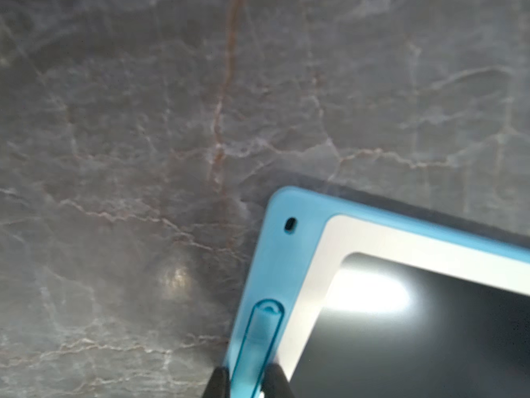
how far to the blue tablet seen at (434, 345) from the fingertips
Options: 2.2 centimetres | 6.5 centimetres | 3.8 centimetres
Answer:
6.5 centimetres
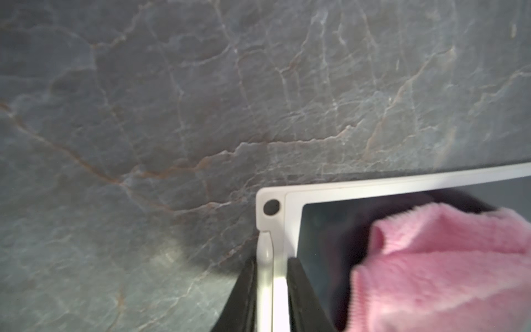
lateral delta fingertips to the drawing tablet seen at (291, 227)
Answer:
Right 1.2 centimetres
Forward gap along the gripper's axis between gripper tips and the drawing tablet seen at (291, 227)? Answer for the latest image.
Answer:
0.5 centimetres
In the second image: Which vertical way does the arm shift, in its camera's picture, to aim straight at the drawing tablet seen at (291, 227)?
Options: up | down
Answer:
up
